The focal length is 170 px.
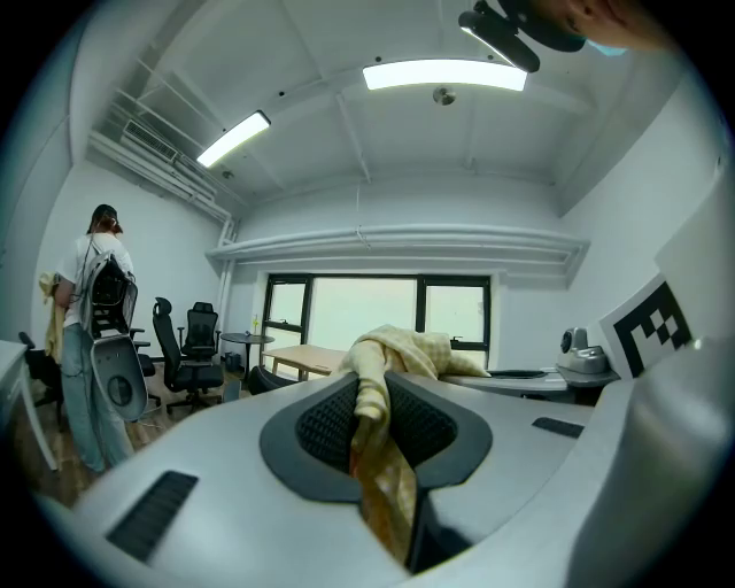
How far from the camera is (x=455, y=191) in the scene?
213.4 cm

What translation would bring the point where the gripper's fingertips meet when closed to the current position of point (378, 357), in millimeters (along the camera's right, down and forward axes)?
(-2, -10, -2)

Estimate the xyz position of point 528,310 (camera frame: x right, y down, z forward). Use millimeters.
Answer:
(2077, 252, 1771)

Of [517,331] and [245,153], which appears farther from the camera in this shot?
[245,153]

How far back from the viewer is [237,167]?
2.273 meters

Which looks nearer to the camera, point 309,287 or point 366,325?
point 366,325

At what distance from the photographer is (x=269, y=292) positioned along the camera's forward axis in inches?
122.52

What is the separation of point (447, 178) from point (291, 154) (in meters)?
2.439

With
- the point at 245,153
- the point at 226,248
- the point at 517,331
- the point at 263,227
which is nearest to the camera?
the point at 517,331

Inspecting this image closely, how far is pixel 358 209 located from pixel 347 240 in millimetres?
738

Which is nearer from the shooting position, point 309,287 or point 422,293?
point 422,293

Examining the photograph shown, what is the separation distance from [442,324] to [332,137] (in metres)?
3.101

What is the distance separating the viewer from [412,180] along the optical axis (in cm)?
232.1

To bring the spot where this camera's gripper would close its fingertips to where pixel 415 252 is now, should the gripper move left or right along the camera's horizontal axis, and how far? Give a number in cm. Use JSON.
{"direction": "right", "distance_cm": 61.1}

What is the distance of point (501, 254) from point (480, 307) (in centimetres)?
79.2

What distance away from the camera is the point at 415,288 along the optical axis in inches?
98.81

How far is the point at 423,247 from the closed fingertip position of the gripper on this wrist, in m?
2.255

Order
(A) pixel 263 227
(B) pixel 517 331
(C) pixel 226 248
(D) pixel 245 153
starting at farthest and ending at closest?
(A) pixel 263 227
(C) pixel 226 248
(D) pixel 245 153
(B) pixel 517 331

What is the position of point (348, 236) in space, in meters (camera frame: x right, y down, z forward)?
(-0.230, -0.635, 1.923)

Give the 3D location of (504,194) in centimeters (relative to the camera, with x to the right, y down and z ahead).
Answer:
(196.8, -140.3, 193.3)

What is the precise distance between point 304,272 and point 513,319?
3172 millimetres

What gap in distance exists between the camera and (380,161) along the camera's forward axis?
232.5 centimetres

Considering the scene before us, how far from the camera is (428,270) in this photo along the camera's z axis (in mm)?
2248

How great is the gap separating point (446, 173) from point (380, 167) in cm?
102.9

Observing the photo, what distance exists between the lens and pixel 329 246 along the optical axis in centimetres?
227.5

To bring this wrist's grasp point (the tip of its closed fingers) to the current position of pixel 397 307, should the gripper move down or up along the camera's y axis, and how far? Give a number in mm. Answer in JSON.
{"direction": "down", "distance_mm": 182}

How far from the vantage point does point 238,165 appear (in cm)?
225.6
